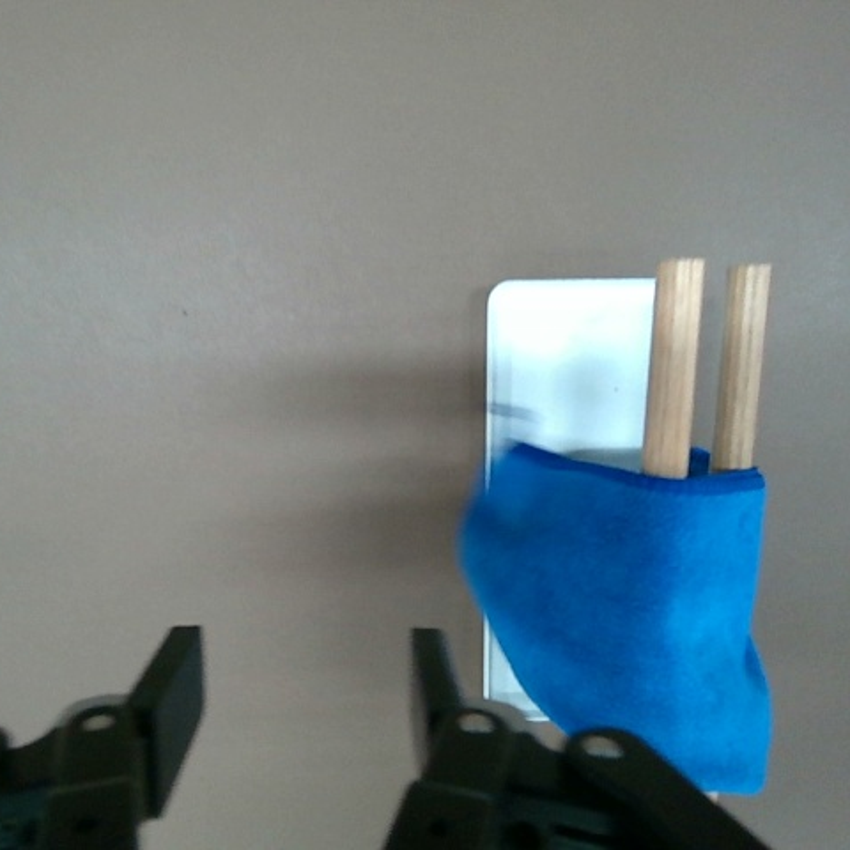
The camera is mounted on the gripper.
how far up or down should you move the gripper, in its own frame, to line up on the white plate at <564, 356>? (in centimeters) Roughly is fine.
The gripper should go 8 centimeters up.

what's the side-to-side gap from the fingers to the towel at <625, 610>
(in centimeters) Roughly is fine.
Close to 11 centimeters to the right.

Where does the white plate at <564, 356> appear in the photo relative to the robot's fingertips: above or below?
In the photo, the white plate at <564, 356> is above the robot's fingertips.

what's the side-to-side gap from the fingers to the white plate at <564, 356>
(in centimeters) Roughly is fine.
Close to 12 centimeters to the right.

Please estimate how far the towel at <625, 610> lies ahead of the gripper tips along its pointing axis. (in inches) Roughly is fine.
About 3 inches, forward only.

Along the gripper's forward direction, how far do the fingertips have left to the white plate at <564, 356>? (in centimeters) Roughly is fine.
20 centimeters along the approach axis.

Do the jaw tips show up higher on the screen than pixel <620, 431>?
No.

